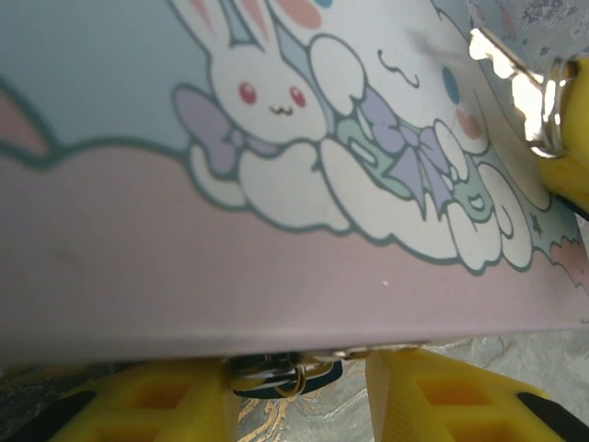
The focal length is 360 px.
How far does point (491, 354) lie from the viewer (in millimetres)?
202

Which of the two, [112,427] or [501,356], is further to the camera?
[501,356]

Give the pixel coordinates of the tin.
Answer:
[276, 257]

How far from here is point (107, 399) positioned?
0.202 feet

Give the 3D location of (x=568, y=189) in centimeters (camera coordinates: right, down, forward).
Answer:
(5.9, -0.7, 7.9)

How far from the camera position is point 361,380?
0.437 ft

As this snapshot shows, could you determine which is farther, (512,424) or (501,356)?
(501,356)

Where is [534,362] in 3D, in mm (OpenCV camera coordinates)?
(155, 93, 235)

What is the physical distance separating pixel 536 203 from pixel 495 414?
0.155 feet

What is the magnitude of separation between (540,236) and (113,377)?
0.304 feet

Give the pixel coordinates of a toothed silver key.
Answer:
(502, 65)

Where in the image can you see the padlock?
[276,376]

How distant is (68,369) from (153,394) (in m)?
0.02

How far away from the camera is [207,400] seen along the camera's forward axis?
6.4cm

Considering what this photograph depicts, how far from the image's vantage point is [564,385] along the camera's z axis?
0.839ft

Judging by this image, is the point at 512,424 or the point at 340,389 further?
the point at 340,389

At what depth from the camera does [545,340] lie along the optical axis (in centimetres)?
25.7

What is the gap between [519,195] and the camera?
3.00 inches

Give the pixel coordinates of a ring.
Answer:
(551, 115)

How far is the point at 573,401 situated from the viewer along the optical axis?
25.8 centimetres
